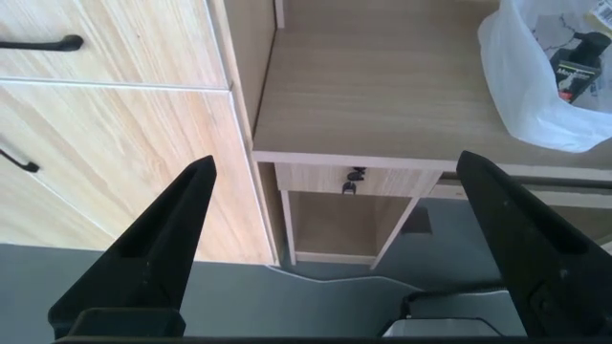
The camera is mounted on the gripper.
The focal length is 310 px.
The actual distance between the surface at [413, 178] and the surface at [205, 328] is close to 840 mm.
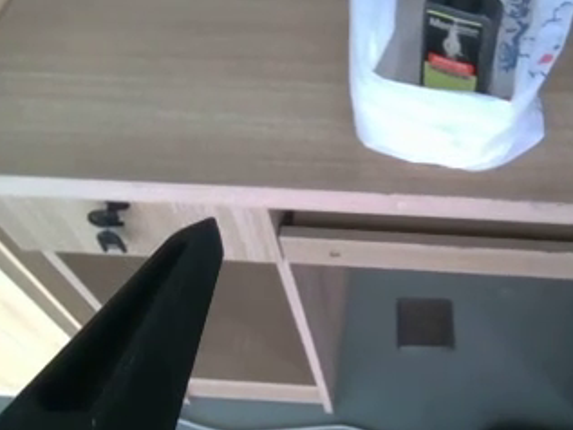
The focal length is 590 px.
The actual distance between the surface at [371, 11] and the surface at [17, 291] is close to 571 mm.
